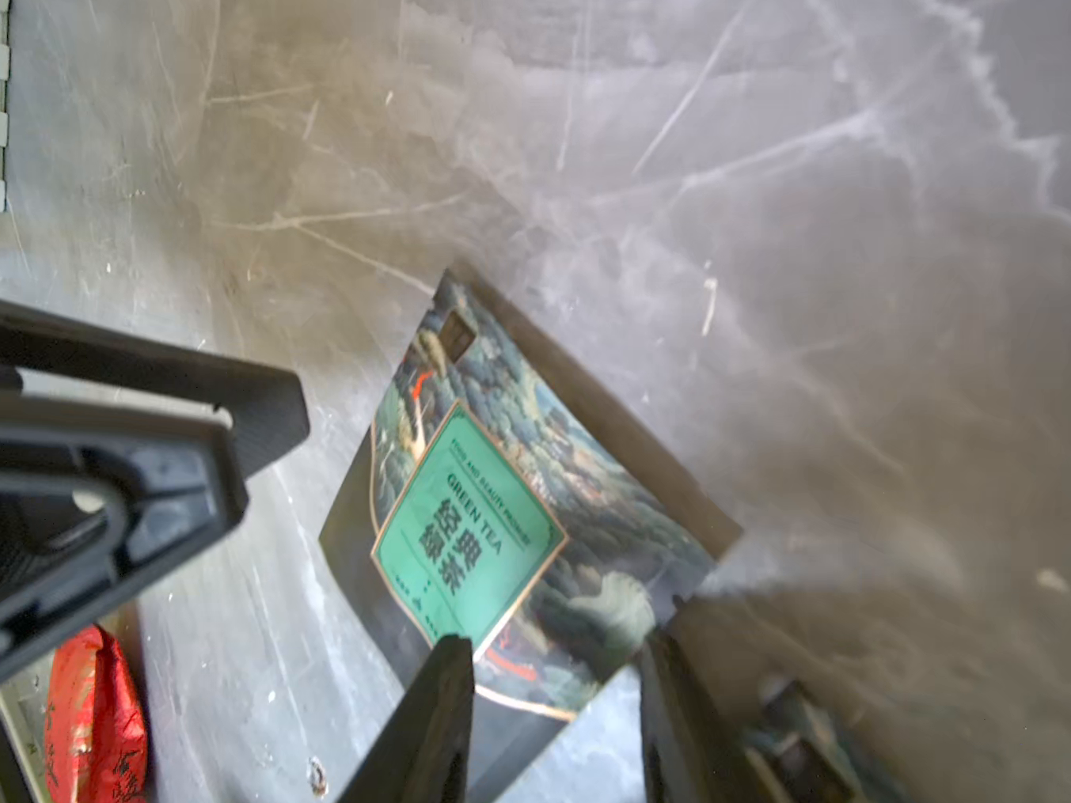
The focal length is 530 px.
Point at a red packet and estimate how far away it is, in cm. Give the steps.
Position in the image: (94, 715)
Opposite edges: (45, 728), (145, 728)
Size in the image = 145 - 45 = 100 px
True size: about 4.4 cm
Depth = focal length * true size / size in the image = 530 * 4.4 / 100 = 23.3 cm
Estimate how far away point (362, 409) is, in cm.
14.9
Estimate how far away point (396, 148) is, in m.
0.139
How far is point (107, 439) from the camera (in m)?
0.077
